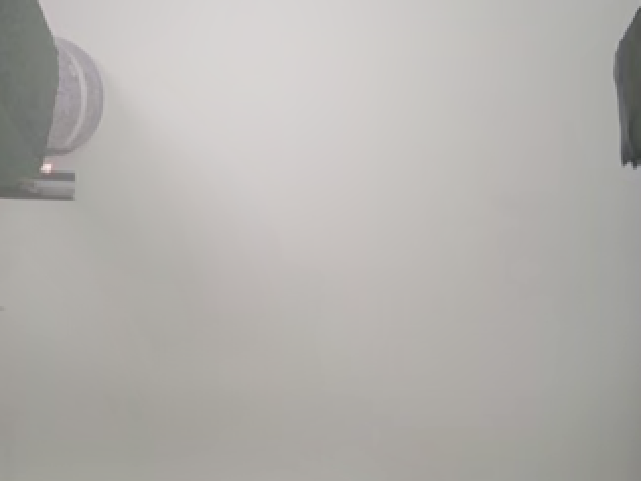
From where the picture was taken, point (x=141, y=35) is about 35.6 centimeters away.
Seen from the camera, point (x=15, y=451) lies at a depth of 39.6 centimeters.
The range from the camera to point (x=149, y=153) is 36.4 centimeters.
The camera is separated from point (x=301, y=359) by 36.8 centimeters.
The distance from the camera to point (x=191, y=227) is 36.6 centimeters.
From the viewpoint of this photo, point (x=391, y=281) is 35.6 centimeters away.
